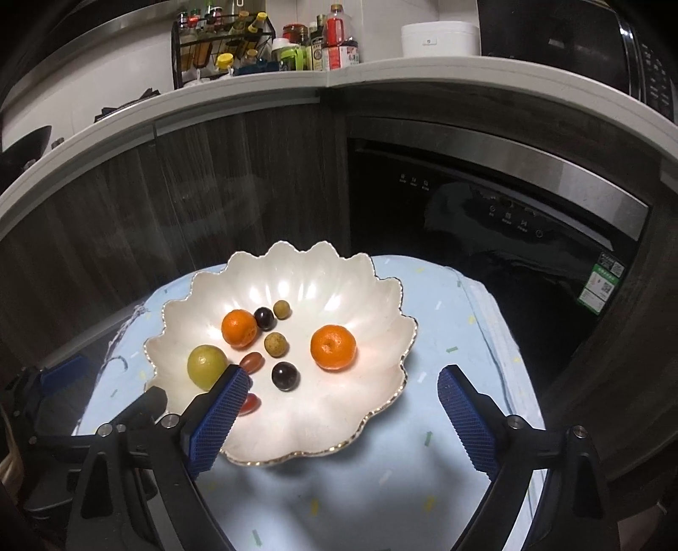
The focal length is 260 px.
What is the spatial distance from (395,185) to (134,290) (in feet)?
1.966

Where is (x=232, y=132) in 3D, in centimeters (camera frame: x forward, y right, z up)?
(41.0, -21.6, 31.3)

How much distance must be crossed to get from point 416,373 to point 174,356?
0.271 metres

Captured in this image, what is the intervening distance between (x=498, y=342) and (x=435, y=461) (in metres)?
0.164

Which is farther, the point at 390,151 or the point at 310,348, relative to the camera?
the point at 390,151

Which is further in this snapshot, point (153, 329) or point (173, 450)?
point (153, 329)

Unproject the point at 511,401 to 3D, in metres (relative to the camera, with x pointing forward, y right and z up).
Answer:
(0.214, 0.176, -0.114)

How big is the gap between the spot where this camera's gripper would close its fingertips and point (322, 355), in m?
0.128

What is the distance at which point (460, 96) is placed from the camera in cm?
27.7

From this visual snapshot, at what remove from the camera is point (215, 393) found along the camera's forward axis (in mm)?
85

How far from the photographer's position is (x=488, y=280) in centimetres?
41.5

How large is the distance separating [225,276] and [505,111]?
449 millimetres

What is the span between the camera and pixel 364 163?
0.521m

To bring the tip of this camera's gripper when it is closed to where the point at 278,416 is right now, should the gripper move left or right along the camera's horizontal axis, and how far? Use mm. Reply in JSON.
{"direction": "left", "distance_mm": 64}

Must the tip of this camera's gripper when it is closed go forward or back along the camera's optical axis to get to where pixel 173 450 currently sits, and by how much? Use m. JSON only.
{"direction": "back", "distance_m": 0.076}

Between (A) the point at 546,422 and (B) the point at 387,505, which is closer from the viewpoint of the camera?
(B) the point at 387,505

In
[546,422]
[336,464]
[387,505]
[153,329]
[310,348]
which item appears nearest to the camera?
[387,505]

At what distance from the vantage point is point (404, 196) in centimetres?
47.8

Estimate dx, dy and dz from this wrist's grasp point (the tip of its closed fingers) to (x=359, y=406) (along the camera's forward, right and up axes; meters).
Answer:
(0.088, 0.014, -0.065)

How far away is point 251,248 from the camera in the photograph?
22.95 inches

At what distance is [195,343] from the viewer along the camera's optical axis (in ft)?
0.922

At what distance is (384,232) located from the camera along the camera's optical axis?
57.7 centimetres

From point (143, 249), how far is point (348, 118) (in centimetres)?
51.9

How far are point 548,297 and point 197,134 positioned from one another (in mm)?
667

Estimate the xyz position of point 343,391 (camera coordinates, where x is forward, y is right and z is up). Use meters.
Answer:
(0.245, 0.000, -0.098)

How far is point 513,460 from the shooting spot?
0.051m

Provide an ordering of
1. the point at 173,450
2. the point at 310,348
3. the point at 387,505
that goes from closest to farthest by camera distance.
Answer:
the point at 173,450, the point at 387,505, the point at 310,348
